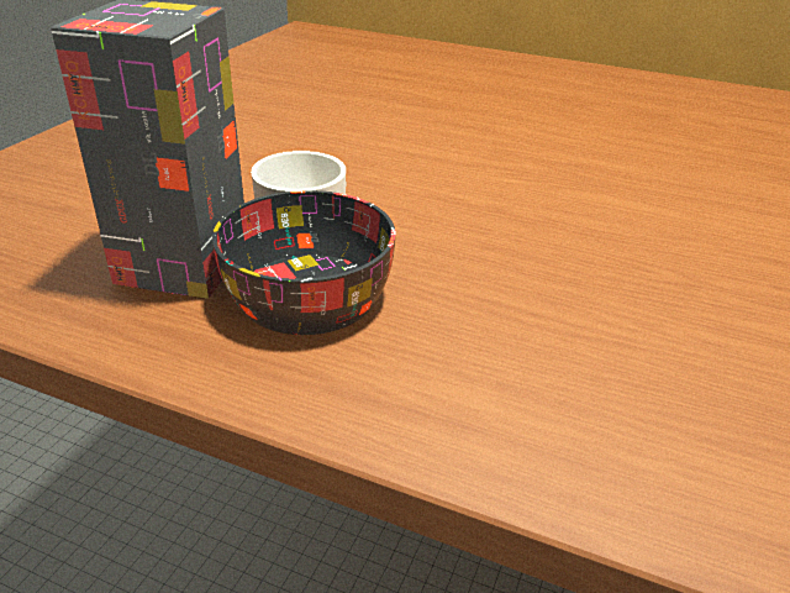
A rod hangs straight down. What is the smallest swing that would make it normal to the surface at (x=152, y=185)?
90 degrees.
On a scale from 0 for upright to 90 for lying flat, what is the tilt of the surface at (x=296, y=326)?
25 degrees.
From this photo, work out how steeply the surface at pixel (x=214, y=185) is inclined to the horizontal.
90 degrees.
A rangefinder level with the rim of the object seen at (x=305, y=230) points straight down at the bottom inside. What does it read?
4cm.
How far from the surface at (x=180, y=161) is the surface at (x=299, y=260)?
12cm.
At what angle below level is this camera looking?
35 degrees.
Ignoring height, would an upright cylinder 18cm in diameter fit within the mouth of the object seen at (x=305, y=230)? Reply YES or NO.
NO.
